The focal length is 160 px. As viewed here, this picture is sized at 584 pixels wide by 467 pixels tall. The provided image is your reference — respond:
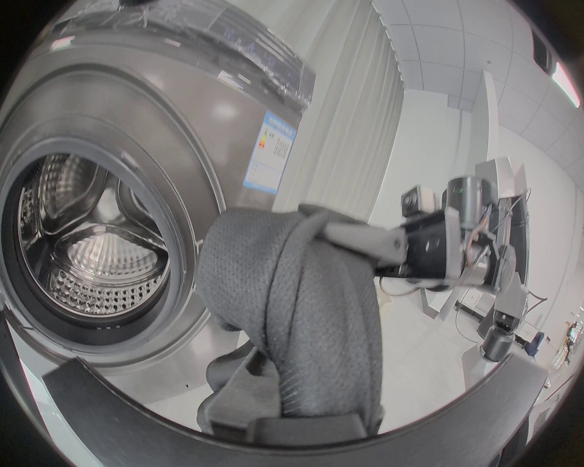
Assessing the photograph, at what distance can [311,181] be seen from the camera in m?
0.95

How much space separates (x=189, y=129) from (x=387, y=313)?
58.20 inches

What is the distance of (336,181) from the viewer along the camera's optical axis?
46.30 inches

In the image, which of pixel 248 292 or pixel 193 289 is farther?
pixel 193 289

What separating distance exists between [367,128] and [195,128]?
1.56 metres

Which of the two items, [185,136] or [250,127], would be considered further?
[250,127]

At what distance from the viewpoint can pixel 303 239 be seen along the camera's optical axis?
9.4 centimetres

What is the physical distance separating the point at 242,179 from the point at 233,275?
0.519 ft

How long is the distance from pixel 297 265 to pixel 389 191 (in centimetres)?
249.1

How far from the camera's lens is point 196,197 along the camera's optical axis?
0.578 ft

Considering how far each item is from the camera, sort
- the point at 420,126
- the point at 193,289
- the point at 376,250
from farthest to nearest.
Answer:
1. the point at 420,126
2. the point at 193,289
3. the point at 376,250

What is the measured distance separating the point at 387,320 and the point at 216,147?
136.3cm

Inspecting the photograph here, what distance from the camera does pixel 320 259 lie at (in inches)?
3.98

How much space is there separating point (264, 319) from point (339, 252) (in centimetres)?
7.1

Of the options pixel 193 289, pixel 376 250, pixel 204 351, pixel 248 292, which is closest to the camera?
pixel 248 292

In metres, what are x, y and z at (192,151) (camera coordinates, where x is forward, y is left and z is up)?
(0.148, 0.112, 0.093)

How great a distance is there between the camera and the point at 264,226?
9.8 centimetres

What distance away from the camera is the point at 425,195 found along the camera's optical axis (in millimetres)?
124

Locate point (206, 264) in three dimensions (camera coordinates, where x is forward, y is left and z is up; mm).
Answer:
(86, 51, -19)

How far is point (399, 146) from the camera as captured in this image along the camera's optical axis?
1854 millimetres

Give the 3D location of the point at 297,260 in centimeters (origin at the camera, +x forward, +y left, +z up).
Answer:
(8.5, -0.3, -1.4)

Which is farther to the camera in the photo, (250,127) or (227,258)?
(250,127)

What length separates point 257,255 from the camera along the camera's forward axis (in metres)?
0.09
